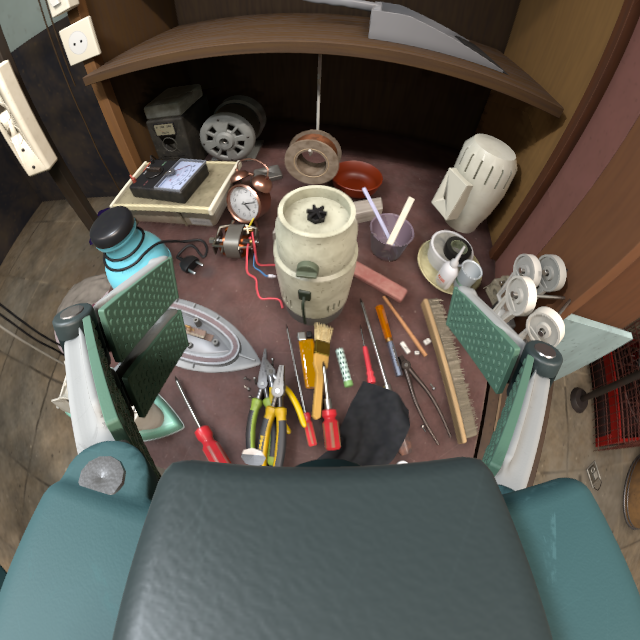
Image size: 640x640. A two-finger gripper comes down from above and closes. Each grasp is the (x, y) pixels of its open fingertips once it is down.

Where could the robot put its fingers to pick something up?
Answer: [[223, 234], [261, 255]]

